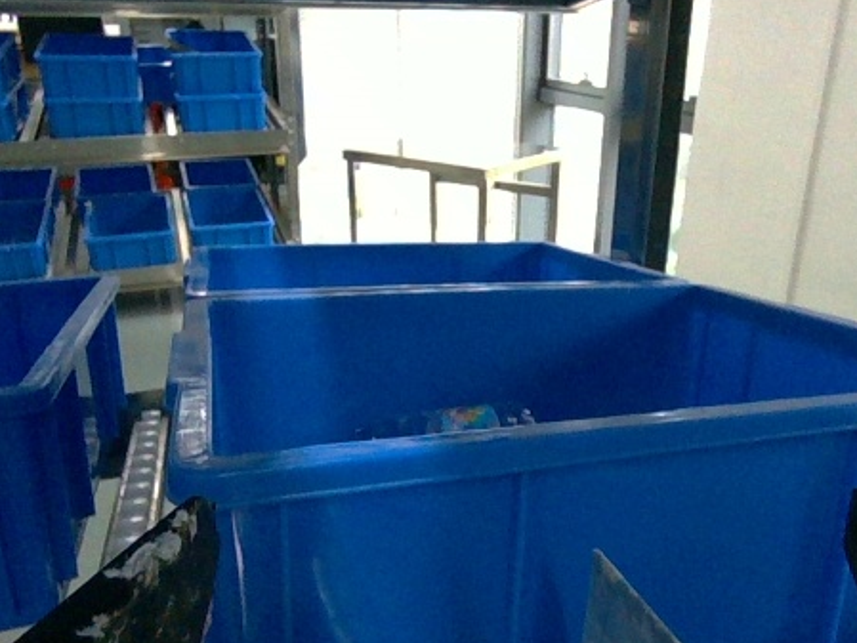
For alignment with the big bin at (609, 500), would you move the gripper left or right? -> right
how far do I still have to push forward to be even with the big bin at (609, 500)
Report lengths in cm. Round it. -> 19 cm
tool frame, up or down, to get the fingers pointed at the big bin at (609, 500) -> down
